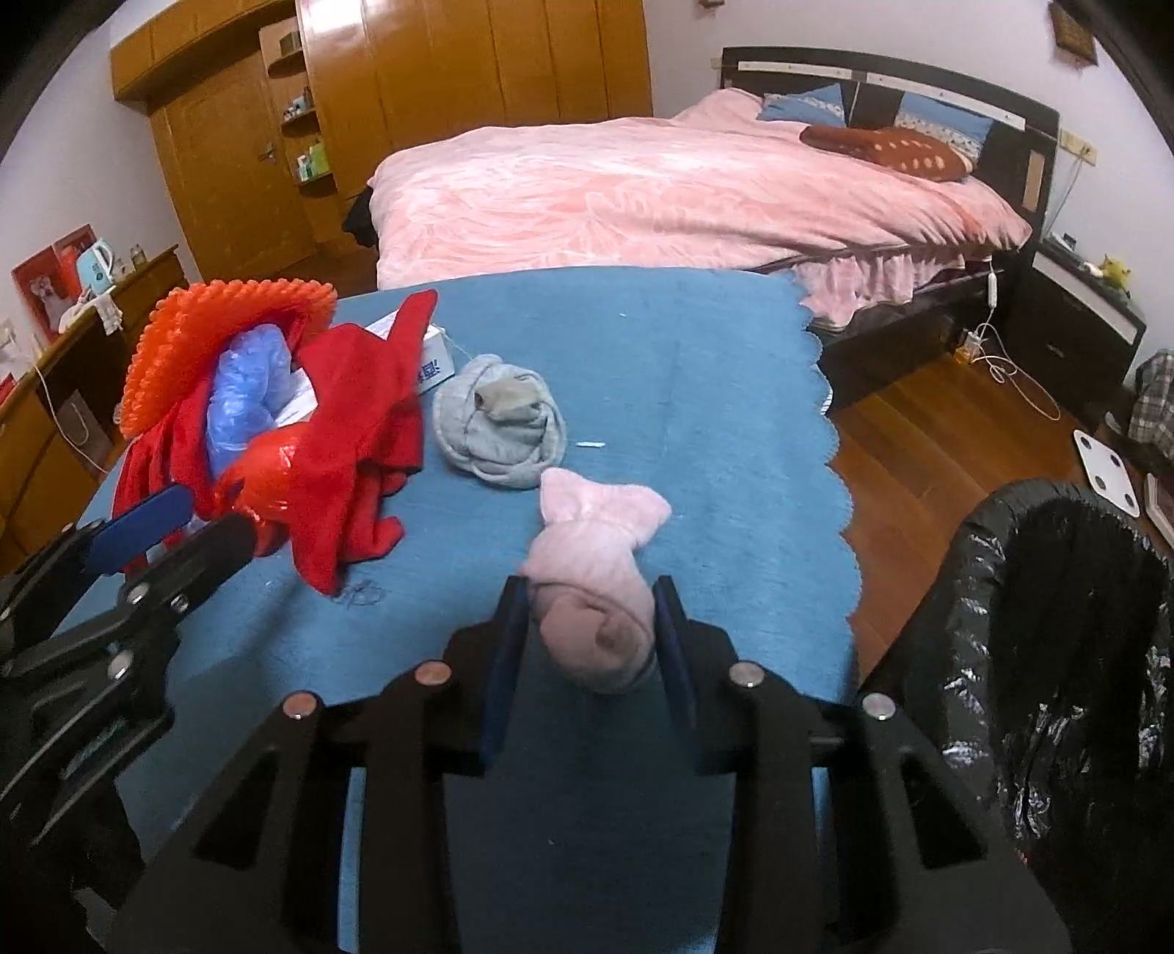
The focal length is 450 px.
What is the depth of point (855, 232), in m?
0.59
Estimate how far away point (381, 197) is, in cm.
62.2
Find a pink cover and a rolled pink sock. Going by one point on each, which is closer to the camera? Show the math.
Pink cover: at (660, 175), depth ~ 52.7 cm
Rolled pink sock: at (599, 579), depth ~ 11.0 cm
Comparison: 11.0 < 52.7
Closer: rolled pink sock
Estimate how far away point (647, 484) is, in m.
0.18
